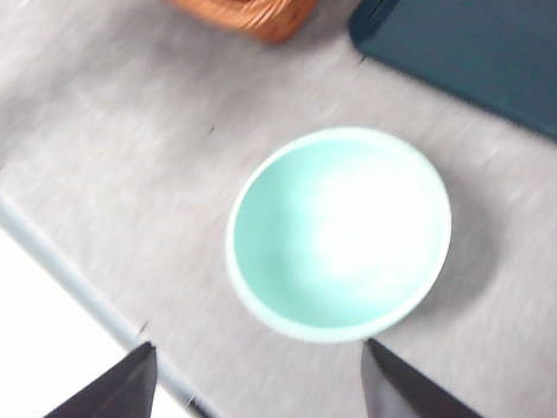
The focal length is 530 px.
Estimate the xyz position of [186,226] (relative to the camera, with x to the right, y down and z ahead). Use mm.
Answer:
(-66, 13, 381)

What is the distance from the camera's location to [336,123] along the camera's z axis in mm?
375

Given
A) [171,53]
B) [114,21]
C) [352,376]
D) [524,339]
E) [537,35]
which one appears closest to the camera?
[524,339]

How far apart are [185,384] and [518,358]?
196 millimetres

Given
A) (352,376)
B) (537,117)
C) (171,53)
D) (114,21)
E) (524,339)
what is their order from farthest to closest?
(114,21) > (171,53) > (537,117) > (352,376) > (524,339)

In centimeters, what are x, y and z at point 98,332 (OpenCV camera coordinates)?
(-12.8, 8.8, 37.0)

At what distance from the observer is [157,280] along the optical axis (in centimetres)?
37.1

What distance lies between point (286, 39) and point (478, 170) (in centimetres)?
18.0

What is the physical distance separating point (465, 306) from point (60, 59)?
41.4 cm

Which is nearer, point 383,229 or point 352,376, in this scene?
point 352,376

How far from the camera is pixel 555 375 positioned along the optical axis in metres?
0.274

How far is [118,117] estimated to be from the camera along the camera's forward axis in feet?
1.459

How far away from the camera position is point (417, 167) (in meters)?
0.307

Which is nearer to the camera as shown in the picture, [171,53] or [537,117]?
[537,117]

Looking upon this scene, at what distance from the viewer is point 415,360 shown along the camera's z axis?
0.978 ft

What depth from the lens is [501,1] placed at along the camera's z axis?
366 mm

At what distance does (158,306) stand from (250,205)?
10.3 cm

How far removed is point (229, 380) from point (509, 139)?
226 mm

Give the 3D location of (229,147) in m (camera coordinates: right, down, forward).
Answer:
(-0.037, -0.046, 0.396)

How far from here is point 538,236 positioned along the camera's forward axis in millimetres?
303

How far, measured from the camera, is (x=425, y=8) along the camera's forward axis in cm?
38.4

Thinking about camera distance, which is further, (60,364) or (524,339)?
(60,364)
